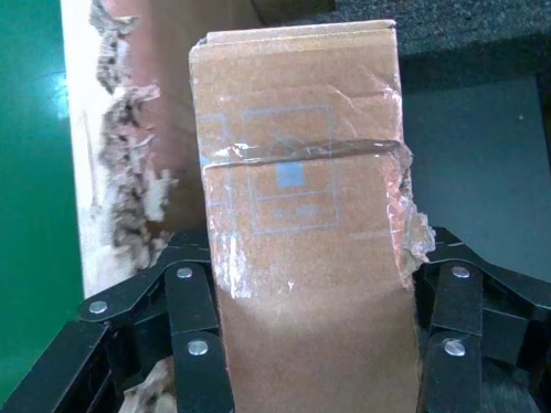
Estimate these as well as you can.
**60 mm: is the box @ (306, 208) farther than that from the camera?**
yep

**300 mm: is point (539, 91) farther than that from the camera?**
yep

**300 mm: is point (17, 293) farther than that from the camera?**
yep

**300 mm: is point (33, 323) farther than that from the camera?**
yep

**100 mm: is point (318, 144) farther than that from the camera?**
yep

